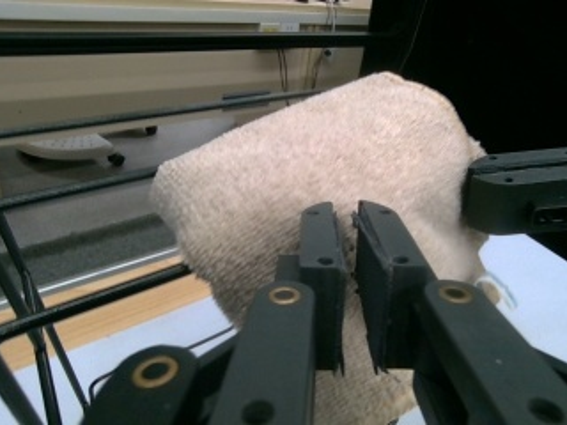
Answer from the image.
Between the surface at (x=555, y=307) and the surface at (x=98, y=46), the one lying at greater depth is the surface at (x=98, y=46).
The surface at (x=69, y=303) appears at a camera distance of 97 millimeters.
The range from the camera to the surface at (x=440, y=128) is 151 millimeters.
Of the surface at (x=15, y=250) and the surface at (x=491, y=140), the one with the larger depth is the surface at (x=491, y=140).
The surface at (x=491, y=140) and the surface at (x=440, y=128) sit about 1410 millimeters from each other.
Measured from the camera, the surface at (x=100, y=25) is 1113 millimeters away.
